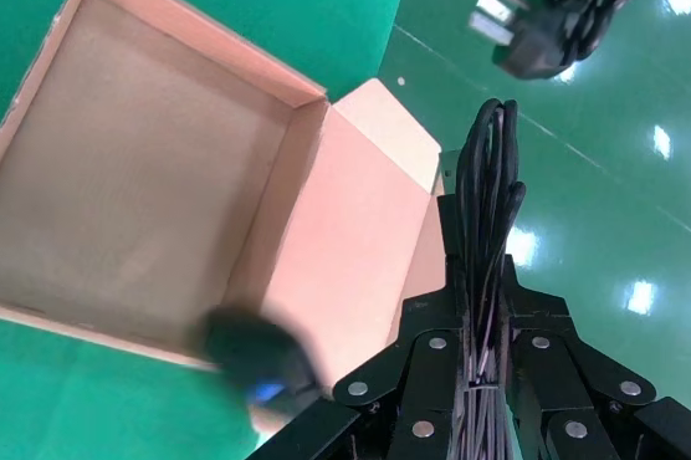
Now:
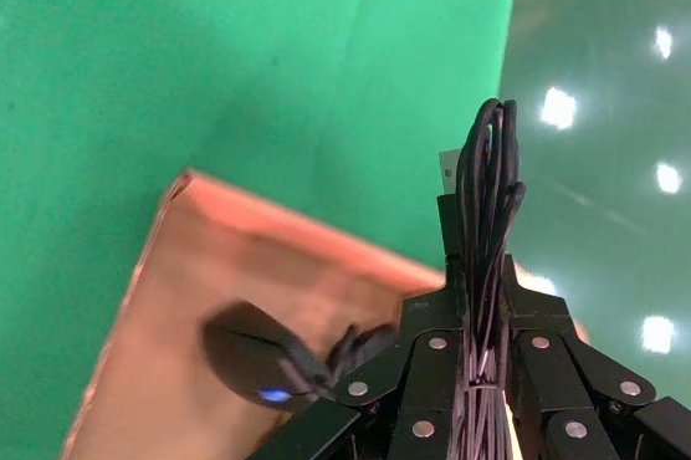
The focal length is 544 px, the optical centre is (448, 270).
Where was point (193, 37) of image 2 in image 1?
out of view
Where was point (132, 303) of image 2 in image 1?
[72, 70]
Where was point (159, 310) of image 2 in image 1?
[94, 80]
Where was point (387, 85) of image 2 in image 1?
out of view
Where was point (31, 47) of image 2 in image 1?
out of view
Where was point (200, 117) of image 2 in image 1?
out of view
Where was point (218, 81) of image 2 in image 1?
out of view
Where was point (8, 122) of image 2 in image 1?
out of view
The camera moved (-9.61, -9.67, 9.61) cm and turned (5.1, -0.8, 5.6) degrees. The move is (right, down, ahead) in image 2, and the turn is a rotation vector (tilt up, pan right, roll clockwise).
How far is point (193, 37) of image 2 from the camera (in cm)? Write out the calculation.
Match in image 1: out of view, so can't triangulate
Depth ≈ 34.0 cm
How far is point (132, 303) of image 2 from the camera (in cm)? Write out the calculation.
Match in image 1: (72, 70)
Lens distortion: small
Without the rotation = (72, 70) rotated by (-5.1, 0.8, -5.6) degrees = (78, 160)
Shift in y = 160 - 303 = -143 px
Pixels from centre = 160 - 270 = -110 px
Depth = (focal length · move down - pixels from centre · move ahead) / shift = (544 · (-9.67) - (-110) · 9.61) / (-143) = (-5260.48 - (-1057.1)) / (-143) = -4203.38 / (-143) = 29.4 cm
